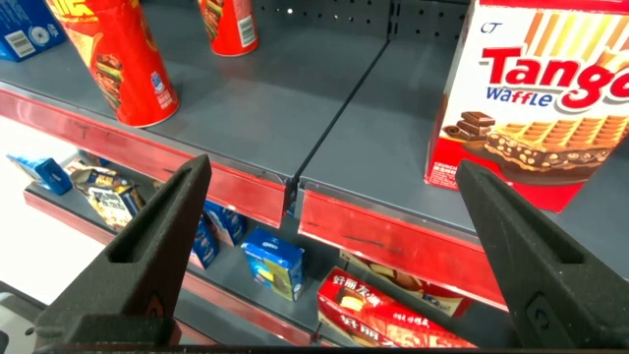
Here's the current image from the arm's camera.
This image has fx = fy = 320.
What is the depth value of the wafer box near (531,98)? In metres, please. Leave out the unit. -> 0.193
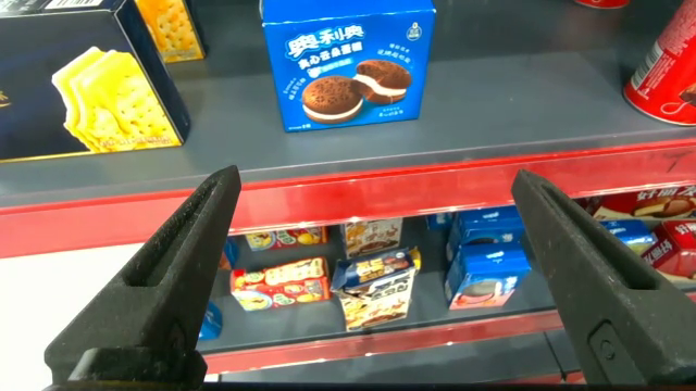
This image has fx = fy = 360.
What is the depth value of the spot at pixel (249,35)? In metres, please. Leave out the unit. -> 0.373
